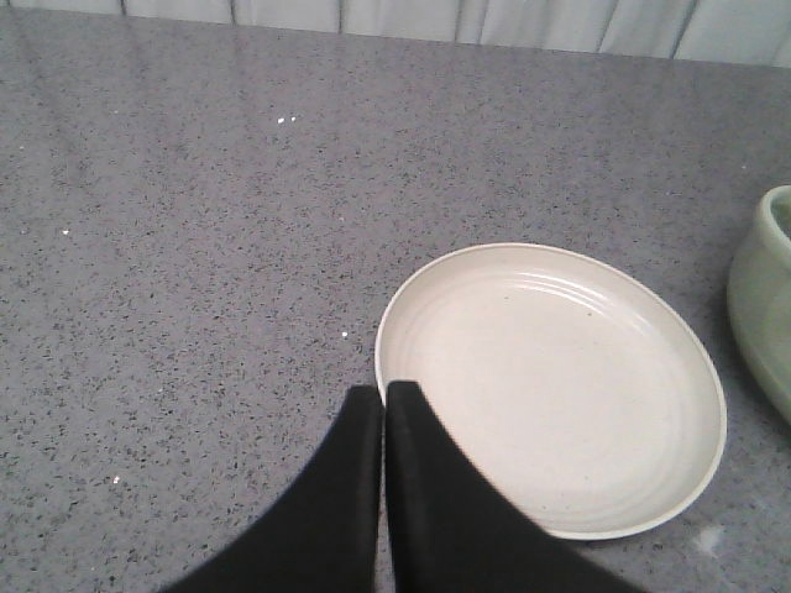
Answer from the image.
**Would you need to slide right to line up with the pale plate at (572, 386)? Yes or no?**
Yes

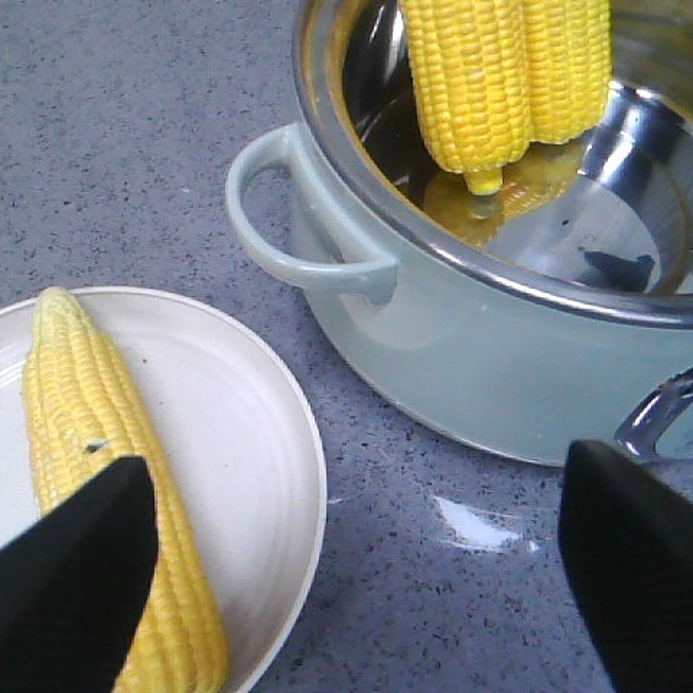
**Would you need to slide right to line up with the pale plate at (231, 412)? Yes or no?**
No

